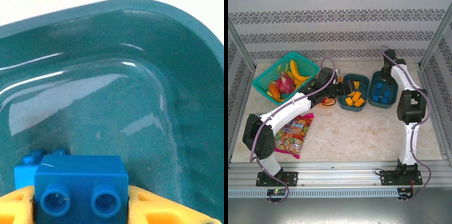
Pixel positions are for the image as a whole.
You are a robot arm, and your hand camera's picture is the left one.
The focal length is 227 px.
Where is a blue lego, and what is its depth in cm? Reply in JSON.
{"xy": [80, 187], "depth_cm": 7.5}
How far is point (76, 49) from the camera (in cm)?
14.0
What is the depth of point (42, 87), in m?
0.16
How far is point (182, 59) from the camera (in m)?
0.12
